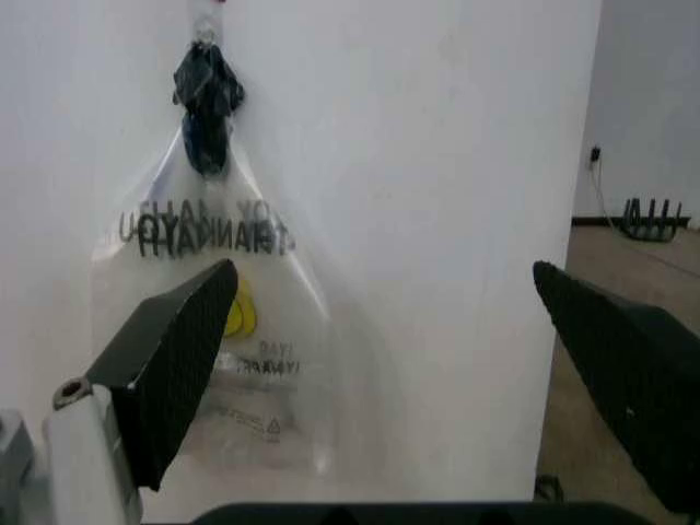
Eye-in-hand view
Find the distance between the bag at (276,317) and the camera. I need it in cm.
48 cm.

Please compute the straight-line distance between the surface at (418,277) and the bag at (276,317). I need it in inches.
8 in.

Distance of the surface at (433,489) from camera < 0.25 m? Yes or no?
No.

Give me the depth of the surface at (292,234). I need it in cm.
51 cm.

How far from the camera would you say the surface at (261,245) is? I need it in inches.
18 in.

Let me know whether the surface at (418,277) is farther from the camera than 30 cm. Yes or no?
Yes.

